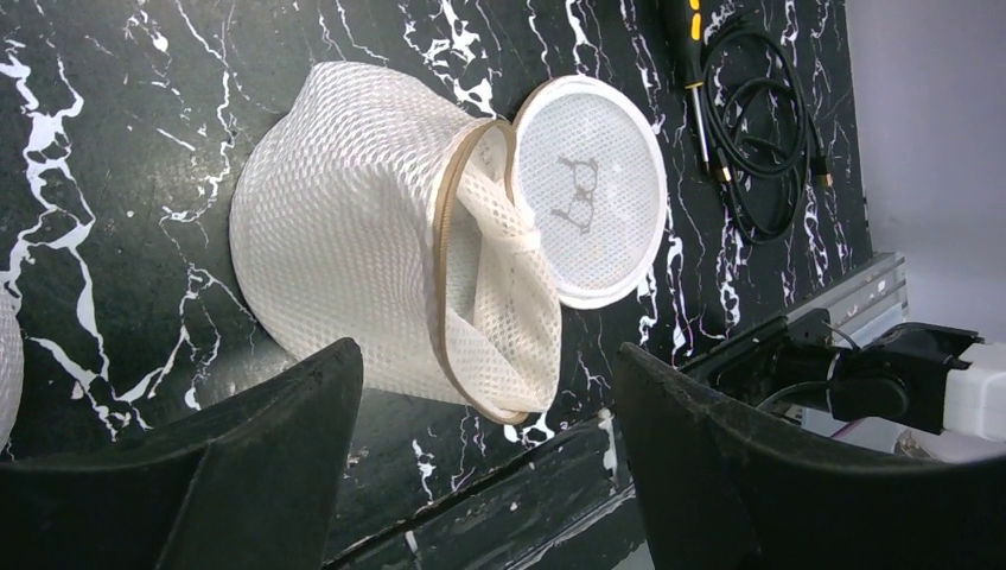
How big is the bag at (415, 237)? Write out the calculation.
Physical size ≈ 16.0 cm
Endpoints: (237, 189), (549, 274)
Size in the image = sqrt((549 - 237)^2 + (274 - 189)^2) = 323 px
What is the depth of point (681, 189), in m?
0.432
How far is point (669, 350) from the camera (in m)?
0.433
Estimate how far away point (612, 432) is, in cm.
40.5
